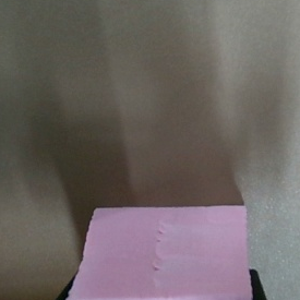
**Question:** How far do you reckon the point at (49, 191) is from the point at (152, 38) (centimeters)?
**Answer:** About 7.6 centimeters

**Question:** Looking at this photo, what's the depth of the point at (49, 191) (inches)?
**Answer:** About 7.1 inches

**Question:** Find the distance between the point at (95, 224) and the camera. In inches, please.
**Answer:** About 6.6 inches

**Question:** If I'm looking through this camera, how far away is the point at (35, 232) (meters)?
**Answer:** About 0.189 meters

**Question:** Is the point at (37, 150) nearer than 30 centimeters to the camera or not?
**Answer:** Yes

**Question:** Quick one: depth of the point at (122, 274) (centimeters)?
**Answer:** About 13.7 centimeters

